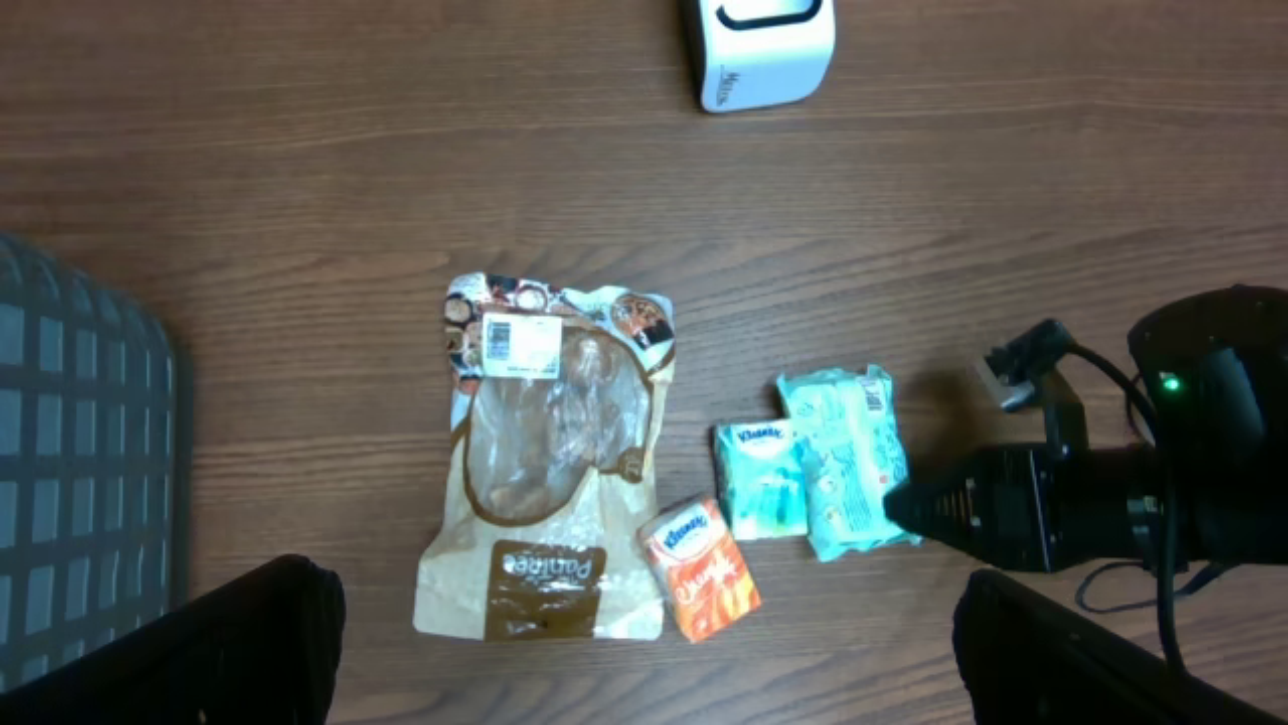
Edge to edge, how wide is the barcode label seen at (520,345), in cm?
approximately 5.0 cm
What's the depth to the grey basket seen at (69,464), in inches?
approximately 11.4 in
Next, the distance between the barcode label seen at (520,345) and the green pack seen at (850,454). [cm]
approximately 22.3 cm
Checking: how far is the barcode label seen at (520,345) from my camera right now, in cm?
approximately 40.9 cm
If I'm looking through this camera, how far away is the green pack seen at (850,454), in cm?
approximately 42.4 cm
